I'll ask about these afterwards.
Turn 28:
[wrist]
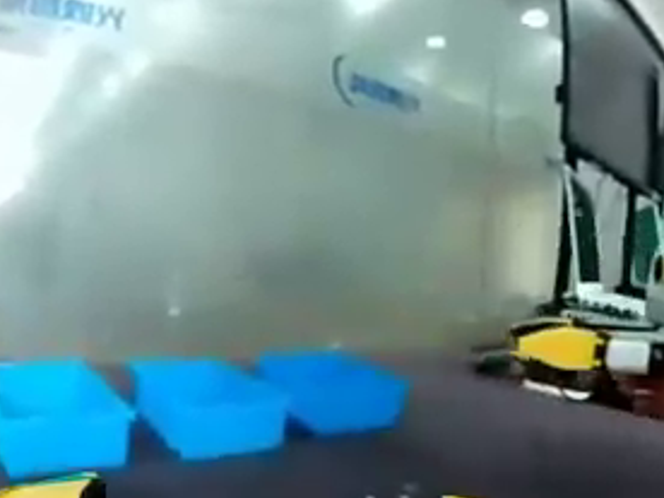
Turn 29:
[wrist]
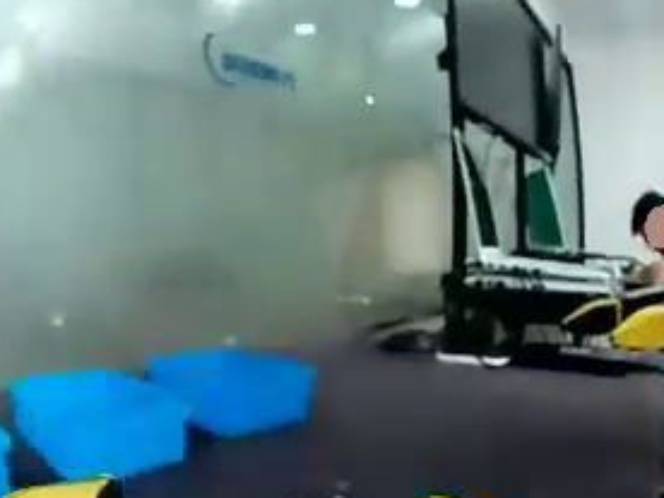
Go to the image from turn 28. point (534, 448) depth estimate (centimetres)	51.4
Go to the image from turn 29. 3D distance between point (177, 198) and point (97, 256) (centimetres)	17.1
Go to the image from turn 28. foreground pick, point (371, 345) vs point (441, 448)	point (441, 448)
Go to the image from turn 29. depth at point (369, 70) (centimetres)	125.7
